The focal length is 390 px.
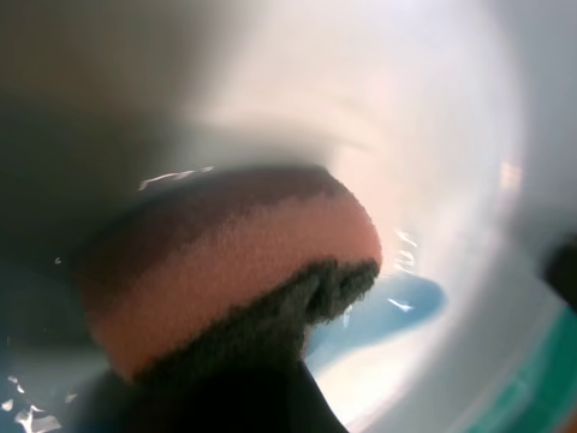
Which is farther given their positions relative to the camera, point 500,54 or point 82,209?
point 500,54

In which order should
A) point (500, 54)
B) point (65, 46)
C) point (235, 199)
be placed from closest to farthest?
point (65, 46)
point (235, 199)
point (500, 54)

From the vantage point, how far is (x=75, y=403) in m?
0.076

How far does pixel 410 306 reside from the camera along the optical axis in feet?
0.392

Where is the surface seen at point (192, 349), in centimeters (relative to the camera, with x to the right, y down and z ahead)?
(-1.7, 2.3, 6.7)

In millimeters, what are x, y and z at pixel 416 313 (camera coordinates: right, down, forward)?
(39, 30, 123)

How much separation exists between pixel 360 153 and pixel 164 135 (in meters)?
0.041

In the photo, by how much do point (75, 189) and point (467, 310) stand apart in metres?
0.124

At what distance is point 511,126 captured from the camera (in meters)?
0.106

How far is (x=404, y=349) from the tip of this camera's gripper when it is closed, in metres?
0.060

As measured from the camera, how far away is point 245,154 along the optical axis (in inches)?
2.85

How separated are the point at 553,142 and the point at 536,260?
0.118ft

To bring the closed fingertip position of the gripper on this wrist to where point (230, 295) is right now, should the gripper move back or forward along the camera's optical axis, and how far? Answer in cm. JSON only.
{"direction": "back", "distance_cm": 2.6}

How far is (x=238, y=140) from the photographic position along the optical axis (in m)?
0.070

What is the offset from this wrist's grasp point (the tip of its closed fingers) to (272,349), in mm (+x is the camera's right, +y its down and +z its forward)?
(5, -8, -19)

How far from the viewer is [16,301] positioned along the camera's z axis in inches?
2.44

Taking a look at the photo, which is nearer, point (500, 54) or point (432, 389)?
point (500, 54)

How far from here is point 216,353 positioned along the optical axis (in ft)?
0.226

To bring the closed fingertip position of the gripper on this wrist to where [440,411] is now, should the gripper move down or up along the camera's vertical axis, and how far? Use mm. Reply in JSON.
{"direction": "down", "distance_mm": 37}

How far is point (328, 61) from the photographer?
71mm

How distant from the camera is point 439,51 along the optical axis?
0.274 ft

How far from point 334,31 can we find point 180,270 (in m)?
0.049

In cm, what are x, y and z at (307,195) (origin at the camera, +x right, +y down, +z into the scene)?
(0.4, -0.4, 7.9)

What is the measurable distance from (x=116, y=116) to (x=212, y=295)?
0.033 m

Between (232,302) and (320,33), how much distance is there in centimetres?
4.9

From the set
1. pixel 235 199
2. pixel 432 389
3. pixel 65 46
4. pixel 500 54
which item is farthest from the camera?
pixel 432 389
